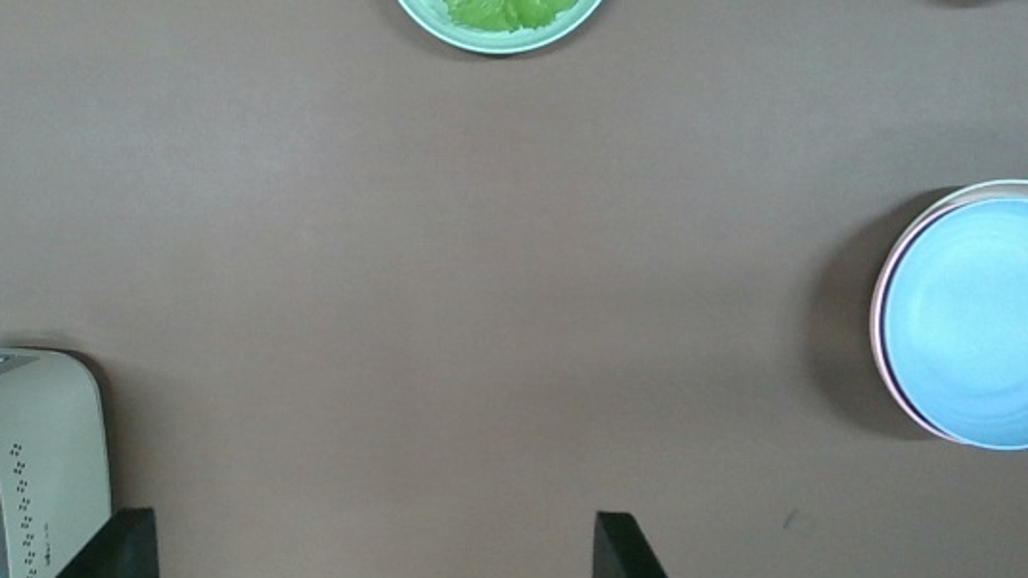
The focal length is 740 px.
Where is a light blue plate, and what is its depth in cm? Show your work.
Location: (958, 288)
Edges: (955, 209), (955, 439)
Apparent size = 439 - 209 = 230 px
Physical size ~ 18.3 cm
Distance = focal length * physical size / apparent size = 740 * 18.3 / 230 = 58.9 cm
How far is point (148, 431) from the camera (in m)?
0.656
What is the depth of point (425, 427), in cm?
64.8
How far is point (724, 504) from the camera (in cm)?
64.7
